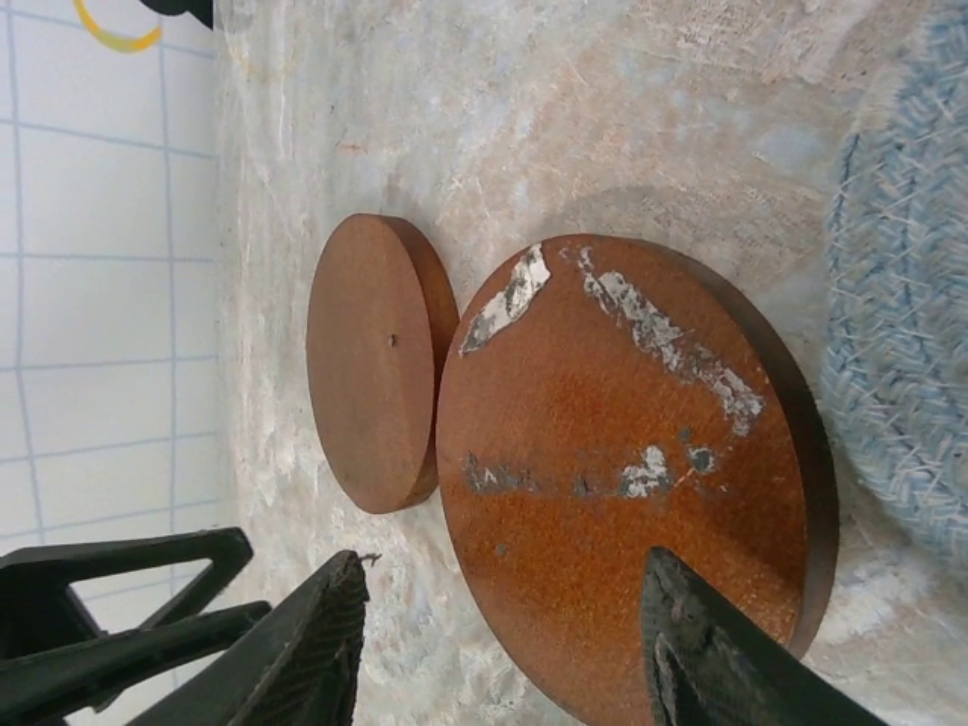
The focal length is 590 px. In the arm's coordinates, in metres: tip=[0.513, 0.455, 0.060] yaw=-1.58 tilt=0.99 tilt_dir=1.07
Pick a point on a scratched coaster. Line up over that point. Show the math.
Scratched coaster: pixel (636, 469)
Where the gripper would land: (645, 535)
Error right in the image ≈ -0.002 m
Error up in the image ≈ 0.013 m
Image right, in the arm's axes = (cos(yaw), sin(yaw)) = (cos(-1.58), sin(-1.58)) = (-0.009, -1.000)
Image up, in the arm's axes = (-sin(yaw), cos(yaw)) = (1.000, -0.009)
Move = error right × image right + error up × image up = -0.002 × (-0.009, -1.000) + 0.013 × (1.000, -0.009) = (0.013, 0.002) m
Target = tip + move = (0.513, 0.455) + (0.013, 0.002) = (0.526, 0.457) m
Distance to move = √(0.013² + 0.002²) = 0.013 m
Lined up already (within 0.02 m)? 0.013 < 0.02, so yes
